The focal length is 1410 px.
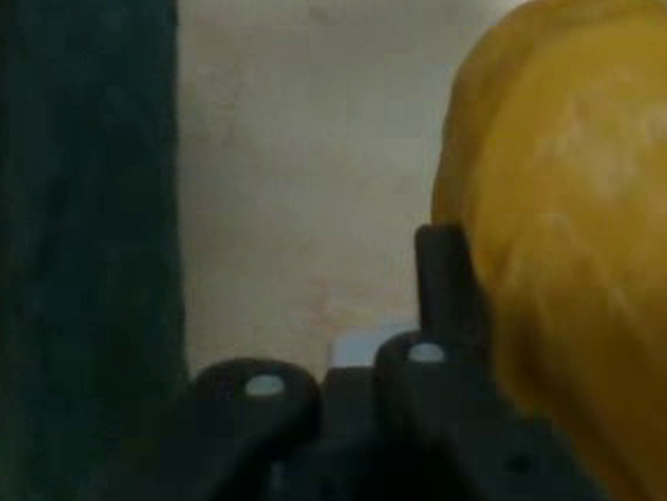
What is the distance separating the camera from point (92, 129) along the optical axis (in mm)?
257

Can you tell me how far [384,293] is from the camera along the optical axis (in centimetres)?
29.0

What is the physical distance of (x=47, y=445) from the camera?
25.5cm

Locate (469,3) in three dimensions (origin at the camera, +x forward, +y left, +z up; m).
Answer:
(0.291, -0.028, 0.052)

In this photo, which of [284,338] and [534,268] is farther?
[284,338]

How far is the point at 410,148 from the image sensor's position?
0.290 m

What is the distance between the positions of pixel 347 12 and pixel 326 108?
21 mm

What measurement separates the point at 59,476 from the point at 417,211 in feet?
0.289

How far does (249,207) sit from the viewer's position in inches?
11.40

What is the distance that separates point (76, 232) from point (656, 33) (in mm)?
120

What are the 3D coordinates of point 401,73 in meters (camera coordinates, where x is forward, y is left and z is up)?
(0.291, -0.014, 0.037)

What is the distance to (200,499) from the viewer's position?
0.408 feet

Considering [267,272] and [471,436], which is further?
[267,272]

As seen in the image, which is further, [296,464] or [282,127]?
[282,127]

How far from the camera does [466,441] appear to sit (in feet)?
0.404

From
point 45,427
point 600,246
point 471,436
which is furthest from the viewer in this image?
point 45,427

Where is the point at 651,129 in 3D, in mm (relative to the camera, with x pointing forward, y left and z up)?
(173, -39, 15)

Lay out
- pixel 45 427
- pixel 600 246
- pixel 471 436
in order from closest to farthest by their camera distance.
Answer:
1. pixel 471 436
2. pixel 600 246
3. pixel 45 427

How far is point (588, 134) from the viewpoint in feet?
0.568

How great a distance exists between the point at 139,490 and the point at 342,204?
16.8cm

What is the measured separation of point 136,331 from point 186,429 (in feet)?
0.402

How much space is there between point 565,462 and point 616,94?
0.069 m

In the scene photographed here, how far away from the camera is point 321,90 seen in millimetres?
290
